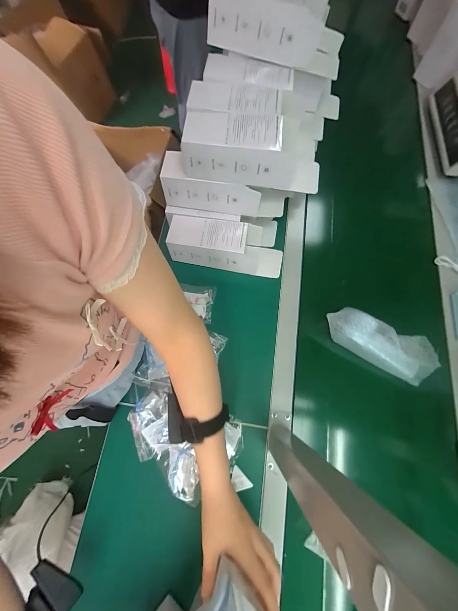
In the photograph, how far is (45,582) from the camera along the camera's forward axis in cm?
31.5

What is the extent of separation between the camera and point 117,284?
18.5 centimetres

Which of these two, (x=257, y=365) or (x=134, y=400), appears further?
(x=257, y=365)

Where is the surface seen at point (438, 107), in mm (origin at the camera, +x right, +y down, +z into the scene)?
(589, -556, 685)

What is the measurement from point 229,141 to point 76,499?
1383 millimetres

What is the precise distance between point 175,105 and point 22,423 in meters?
2.144

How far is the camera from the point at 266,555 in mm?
290

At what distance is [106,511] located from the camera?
0.449 m

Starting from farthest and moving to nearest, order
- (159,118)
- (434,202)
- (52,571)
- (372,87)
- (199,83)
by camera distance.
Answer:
(159,118) > (372,87) > (434,202) > (199,83) > (52,571)

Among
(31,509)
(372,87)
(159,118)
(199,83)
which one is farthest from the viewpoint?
(159,118)

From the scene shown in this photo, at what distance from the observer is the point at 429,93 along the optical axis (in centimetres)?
72.8

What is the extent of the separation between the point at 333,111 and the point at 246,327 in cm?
49.6

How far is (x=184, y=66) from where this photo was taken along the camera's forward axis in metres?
0.904

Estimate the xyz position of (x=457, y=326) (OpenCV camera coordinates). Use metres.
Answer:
(0.470, 0.044, 0.500)

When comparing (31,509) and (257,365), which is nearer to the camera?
(257,365)

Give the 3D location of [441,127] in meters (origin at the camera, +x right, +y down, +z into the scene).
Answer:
(0.570, -0.475, 0.651)

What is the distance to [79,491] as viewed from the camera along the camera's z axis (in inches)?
40.65

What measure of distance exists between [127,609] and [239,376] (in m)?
0.385

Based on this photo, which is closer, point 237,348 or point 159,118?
point 237,348

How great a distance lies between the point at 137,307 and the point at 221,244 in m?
0.302

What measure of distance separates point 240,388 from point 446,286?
0.529 meters

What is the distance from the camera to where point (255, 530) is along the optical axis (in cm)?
30.7

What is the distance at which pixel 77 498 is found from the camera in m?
1.010
